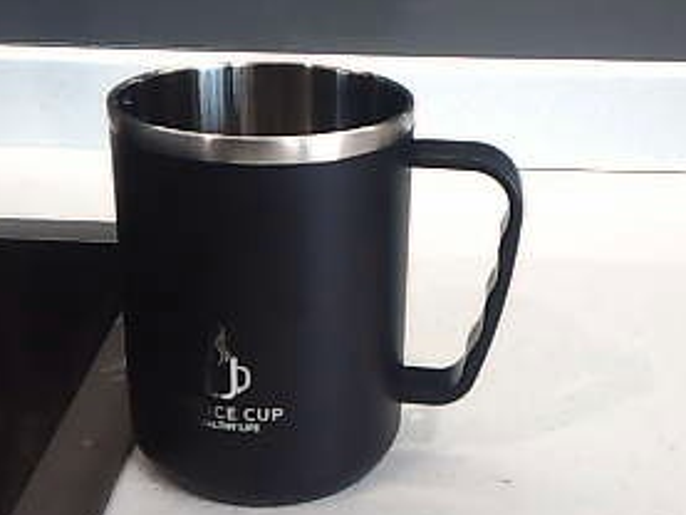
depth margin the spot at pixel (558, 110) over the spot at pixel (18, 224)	8.5 centimeters
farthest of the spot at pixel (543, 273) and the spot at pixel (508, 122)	The spot at pixel (508, 122)
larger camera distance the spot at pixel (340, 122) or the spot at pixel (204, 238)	The spot at pixel (340, 122)
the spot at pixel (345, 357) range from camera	30.6 centimeters
